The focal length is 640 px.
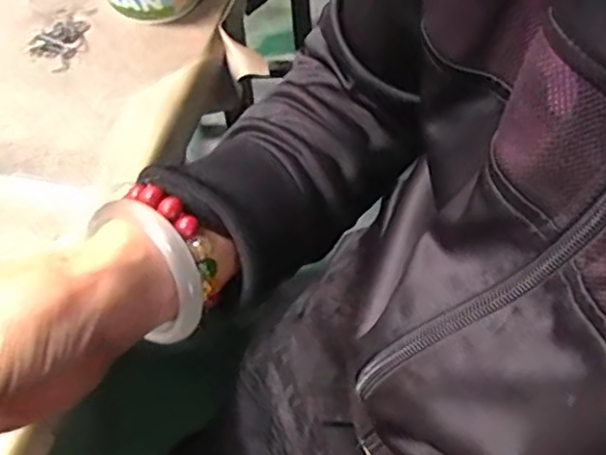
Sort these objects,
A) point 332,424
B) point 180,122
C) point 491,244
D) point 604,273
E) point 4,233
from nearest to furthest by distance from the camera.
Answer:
point 604,273
point 491,244
point 332,424
point 4,233
point 180,122

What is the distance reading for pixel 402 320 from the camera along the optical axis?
25.2 cm

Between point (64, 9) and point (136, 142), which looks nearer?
point (136, 142)

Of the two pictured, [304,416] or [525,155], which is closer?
[525,155]

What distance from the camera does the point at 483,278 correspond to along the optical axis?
0.237 metres

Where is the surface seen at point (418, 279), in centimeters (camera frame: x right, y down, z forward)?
(4.7, 2.1, 25.5)

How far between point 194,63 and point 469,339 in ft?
1.267

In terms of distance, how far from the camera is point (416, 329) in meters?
0.247

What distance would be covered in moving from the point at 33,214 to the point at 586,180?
40.6cm

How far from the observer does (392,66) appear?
0.310 meters

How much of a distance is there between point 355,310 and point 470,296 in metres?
0.211

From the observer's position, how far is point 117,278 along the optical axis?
0.791 ft

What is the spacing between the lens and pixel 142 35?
55.5cm

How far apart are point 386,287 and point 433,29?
118mm

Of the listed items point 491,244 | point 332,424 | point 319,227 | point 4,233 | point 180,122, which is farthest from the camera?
point 180,122

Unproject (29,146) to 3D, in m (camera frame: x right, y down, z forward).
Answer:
(-0.200, -0.061, 0.496)

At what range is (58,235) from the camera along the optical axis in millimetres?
498

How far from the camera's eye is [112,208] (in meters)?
0.273

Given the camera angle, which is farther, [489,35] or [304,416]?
[304,416]

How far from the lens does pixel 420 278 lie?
254 millimetres

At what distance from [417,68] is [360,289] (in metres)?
0.191

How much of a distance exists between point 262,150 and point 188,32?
0.956ft

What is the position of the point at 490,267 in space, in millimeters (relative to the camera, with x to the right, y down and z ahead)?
(71, 15, 235)
